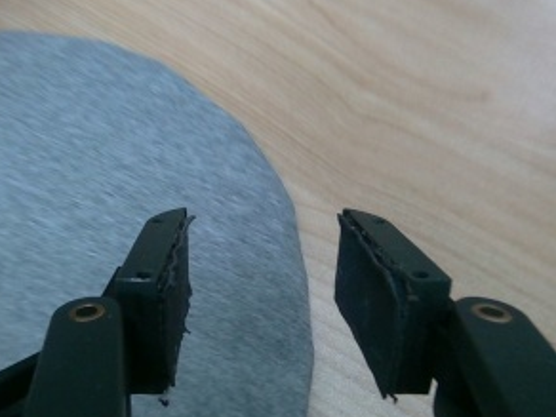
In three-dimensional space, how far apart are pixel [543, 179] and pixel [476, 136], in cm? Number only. 3
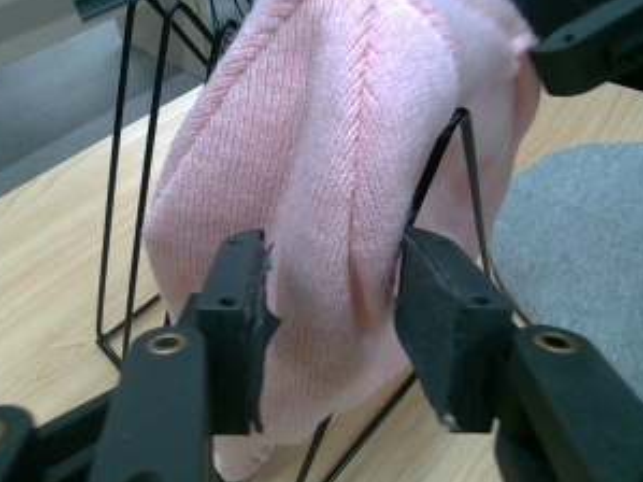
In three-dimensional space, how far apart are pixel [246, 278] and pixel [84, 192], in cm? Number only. 35
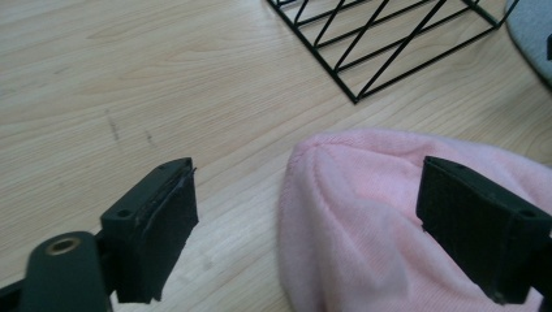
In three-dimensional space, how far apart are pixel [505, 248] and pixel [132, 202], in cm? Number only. 9
